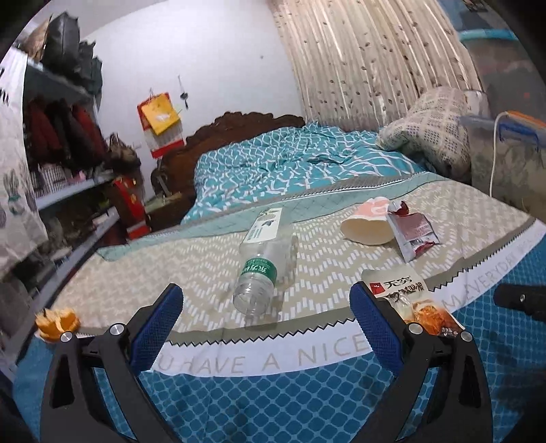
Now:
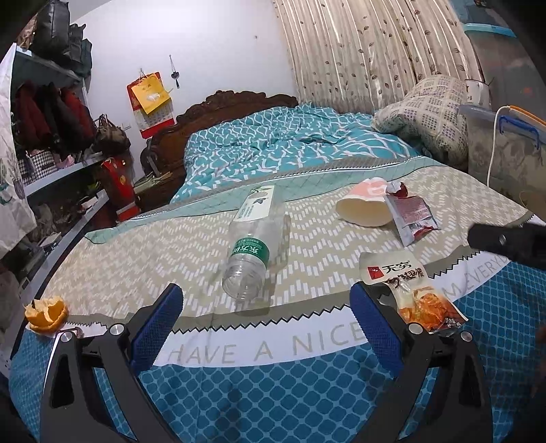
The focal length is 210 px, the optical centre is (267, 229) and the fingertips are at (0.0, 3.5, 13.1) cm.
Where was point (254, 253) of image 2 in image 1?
[263, 272]
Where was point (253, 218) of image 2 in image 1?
[262, 239]
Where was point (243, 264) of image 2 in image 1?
[252, 282]
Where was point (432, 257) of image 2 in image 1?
[433, 271]
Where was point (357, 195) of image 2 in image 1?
[361, 215]
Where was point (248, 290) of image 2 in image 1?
[257, 307]
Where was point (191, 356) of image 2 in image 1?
[202, 366]
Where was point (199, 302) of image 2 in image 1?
[210, 317]
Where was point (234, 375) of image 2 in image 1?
[242, 384]
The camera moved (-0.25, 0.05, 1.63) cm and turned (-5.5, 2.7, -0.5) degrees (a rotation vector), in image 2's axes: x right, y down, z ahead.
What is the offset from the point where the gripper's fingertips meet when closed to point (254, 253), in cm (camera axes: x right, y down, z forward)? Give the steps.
In image 1: (263, 272)
Lens distortion: small
Corrected for the turn = (263, 272) rotated by (5.5, -2.7, 0.5) degrees = (253, 251)
Shift in y = 251 - 253 = -2 px, too small to triangulate
Estimated depth ≈ 20.2 cm
Right of the camera = (x - centre x) * depth / focal length = (254 - 267) * 20.2 / 210 = -1.3 cm
Down from the camera = (y - centre y) * depth / focal length = (253 - 229) * 20.2 / 210 = 2.3 cm
Offset = (right, down, depth) - fingertips = (-1.3, 2.3, 20.2) - (0.0, 3.5, 13.1) = (-1.3, -1.2, 7.1) cm
Between the fingers? no
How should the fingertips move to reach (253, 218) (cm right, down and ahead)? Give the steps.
In image 1: (262, 239)
Lens distortion: small
Corrected for the turn = (262, 239) rotated by (5.5, -2.7, 0.5) degrees = (252, 219)
Shift in x = 252 - 253 = -1 px, too small to triangulate
Estimated depth ≈ 23.9 cm
Right of the camera = (x - centre x) * depth / focal length = (253 - 267) * 23.9 / 210 = -1.6 cm
Down from the camera = (y - centre y) * depth / focal length = (218 - 229) * 23.9 / 210 = -1.3 cm
Offset = (right, down, depth) - fingertips = (-1.6, -1.3, 23.9) - (0.0, 3.5, 13.1) = (-1.6, -4.8, 10.8) cm
Between the fingers? no
